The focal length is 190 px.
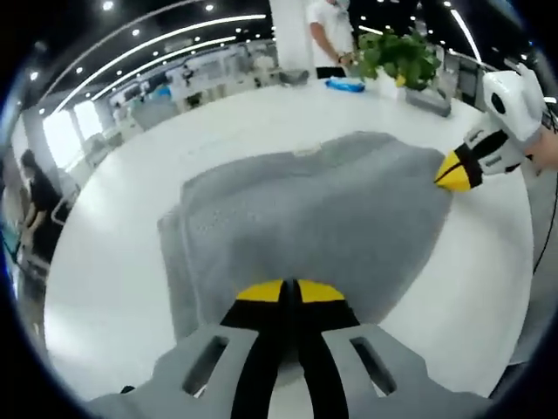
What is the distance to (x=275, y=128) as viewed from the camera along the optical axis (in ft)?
1.22

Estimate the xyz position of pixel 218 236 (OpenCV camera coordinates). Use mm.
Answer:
(-53, 27, 138)

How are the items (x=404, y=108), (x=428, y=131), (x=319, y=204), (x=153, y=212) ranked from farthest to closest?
(x=404, y=108) → (x=428, y=131) → (x=153, y=212) → (x=319, y=204)

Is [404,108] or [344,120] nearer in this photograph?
[344,120]

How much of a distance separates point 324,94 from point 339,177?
0.57 m

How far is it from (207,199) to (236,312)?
0.404ft

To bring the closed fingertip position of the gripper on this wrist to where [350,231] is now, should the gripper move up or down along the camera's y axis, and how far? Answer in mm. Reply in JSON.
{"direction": "up", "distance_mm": 28}

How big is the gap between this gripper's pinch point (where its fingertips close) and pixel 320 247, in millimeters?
34

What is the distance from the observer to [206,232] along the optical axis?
14.2cm

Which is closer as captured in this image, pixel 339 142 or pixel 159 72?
pixel 339 142

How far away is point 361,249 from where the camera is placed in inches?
5.08

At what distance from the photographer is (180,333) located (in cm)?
9.6

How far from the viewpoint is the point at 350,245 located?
13.1 centimetres

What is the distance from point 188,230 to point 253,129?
306mm

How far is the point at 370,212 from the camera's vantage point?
149mm

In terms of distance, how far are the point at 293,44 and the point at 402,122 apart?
2747 millimetres

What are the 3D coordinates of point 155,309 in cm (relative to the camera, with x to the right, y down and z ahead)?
(-12.1, 9.8, 11.8)

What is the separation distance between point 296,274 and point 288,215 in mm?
48

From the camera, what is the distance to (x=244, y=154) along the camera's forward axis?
299 mm

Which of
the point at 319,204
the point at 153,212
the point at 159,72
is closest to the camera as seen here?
the point at 319,204

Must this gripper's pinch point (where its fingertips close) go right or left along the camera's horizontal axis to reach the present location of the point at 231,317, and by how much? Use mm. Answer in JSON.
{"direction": "left", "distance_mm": 22}

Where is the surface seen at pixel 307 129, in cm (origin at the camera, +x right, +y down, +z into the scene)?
(4.2, -14.5, 34.5)

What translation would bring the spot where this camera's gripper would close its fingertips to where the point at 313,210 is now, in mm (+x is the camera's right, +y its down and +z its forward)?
(25, -44, 26)

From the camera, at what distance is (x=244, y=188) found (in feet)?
0.57

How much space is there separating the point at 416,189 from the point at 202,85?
3.05 metres

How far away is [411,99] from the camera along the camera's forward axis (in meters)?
0.47

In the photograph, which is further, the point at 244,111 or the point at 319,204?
the point at 244,111
